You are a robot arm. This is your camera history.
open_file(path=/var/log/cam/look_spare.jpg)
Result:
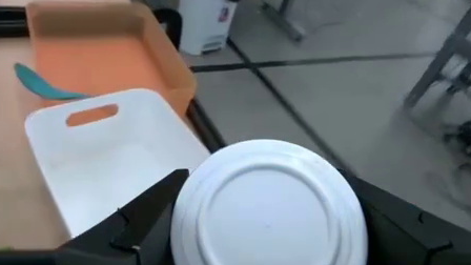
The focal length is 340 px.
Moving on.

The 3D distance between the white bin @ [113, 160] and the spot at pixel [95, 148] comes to 0.03 meters.
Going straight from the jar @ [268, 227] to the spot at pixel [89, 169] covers 0.34 meters.
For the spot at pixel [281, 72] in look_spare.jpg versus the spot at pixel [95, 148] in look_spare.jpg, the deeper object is the spot at pixel [281, 72] in look_spare.jpg.
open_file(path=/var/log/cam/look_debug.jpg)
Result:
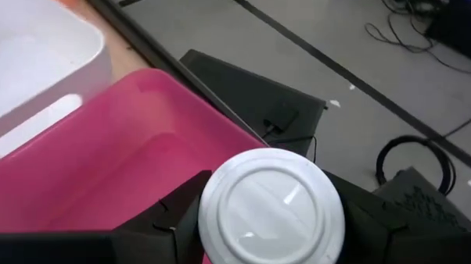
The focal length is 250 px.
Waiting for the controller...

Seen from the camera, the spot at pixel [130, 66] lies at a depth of 0.27 meters.
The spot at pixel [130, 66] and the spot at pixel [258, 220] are 0.25 meters apart.
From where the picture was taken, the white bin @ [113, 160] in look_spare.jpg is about 0.39 meters away.
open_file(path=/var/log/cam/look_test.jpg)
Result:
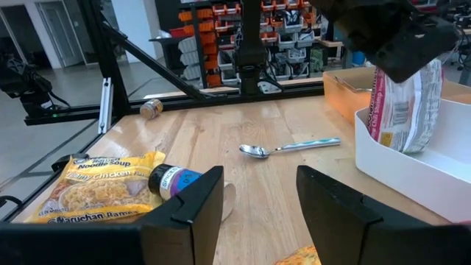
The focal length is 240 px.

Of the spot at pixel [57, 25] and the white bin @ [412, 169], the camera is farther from the spot at pixel [57, 25].
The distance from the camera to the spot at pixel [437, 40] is 0.19 meters.
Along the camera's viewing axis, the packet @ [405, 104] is 0.30 meters out.
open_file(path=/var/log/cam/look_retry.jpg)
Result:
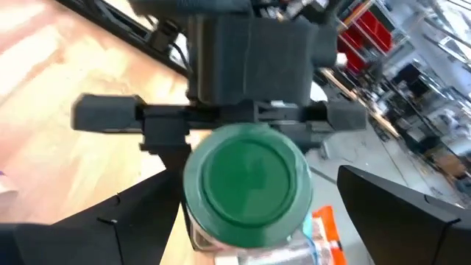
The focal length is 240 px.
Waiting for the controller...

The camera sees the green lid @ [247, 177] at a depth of 0.08 meters.
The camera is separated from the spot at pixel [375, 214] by 0.08 meters.
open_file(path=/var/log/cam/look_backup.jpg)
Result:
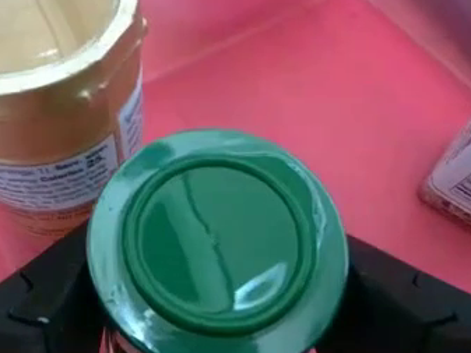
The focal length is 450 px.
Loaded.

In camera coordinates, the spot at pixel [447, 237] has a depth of 0.20 meters.
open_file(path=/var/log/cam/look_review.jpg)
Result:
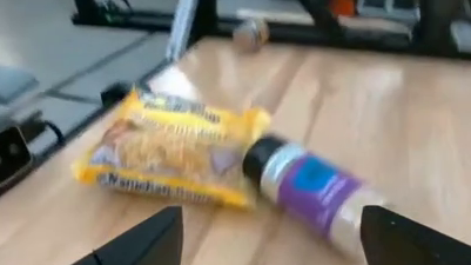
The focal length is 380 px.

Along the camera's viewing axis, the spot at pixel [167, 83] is 0.51 meters out.
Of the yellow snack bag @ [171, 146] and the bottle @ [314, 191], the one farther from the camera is the yellow snack bag.
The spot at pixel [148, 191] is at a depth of 0.30 meters.
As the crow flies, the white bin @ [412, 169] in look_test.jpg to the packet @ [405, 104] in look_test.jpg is 0.09 meters.
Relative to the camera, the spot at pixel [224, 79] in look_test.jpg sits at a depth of 2.19 meters.
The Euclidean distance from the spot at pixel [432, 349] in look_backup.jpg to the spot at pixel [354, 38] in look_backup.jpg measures 0.19 meters.
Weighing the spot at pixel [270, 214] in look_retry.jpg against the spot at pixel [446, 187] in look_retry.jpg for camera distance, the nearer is the spot at pixel [270, 214] in look_retry.jpg.
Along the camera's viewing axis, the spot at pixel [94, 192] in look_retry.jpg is 0.30 meters out.
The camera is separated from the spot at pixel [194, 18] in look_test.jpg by 2.36 meters.
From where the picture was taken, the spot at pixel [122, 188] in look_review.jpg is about 0.30 meters away.
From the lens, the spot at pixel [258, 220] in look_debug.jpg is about 0.07 meters away.
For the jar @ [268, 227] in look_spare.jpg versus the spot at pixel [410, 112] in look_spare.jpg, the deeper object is the spot at pixel [410, 112] in look_spare.jpg.
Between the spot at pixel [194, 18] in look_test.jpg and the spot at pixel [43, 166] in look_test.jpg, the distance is 2.00 meters.
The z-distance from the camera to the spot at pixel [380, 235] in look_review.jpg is 0.09 meters.
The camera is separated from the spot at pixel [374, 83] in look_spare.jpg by 2.51 meters.
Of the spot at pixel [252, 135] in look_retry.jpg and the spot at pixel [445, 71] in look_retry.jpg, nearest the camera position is the spot at pixel [252, 135] in look_retry.jpg.
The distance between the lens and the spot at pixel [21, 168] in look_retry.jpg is 0.27 meters.
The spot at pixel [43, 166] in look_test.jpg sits 2.16 meters from the camera.
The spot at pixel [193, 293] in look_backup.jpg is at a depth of 0.07 meters.
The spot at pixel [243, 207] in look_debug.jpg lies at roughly 0.08 meters from the camera.
